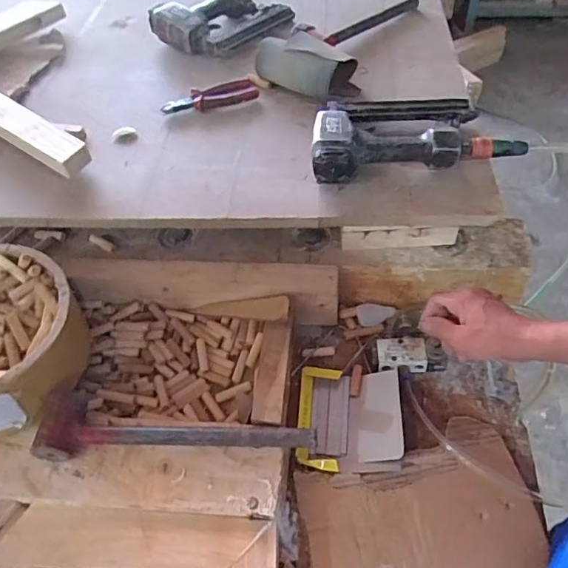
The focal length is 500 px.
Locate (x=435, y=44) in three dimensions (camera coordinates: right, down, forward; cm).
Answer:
(28.0, -44.4, 90.6)

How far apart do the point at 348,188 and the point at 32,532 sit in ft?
1.788

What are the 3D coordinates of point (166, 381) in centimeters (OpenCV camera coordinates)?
(-16.2, 13.4, 71.4)

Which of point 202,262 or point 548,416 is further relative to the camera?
point 548,416

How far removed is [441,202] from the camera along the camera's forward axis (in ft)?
2.095

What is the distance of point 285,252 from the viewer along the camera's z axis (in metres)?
0.709

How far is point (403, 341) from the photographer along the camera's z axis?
27.52 inches

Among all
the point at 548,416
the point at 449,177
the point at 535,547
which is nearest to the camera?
the point at 535,547

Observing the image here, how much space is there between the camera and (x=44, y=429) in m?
0.580

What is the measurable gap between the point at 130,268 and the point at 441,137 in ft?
1.504

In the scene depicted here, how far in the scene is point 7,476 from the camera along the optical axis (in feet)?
1.966

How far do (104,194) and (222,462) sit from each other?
384 mm

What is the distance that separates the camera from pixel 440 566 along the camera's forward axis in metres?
0.549

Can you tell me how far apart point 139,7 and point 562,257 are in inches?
63.35

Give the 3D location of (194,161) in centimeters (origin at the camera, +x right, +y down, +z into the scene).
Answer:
(-13.0, -17.8, 73.3)

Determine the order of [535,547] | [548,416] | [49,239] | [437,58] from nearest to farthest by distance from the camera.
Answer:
[535,547] → [49,239] → [437,58] → [548,416]

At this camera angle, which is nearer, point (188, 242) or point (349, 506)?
point (349, 506)

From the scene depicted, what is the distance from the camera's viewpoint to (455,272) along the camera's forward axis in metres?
0.686

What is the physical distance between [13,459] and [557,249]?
5.966 feet

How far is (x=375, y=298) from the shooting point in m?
0.752

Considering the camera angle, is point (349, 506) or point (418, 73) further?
point (418, 73)

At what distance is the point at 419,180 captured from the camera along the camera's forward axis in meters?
0.672

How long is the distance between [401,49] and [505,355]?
602mm
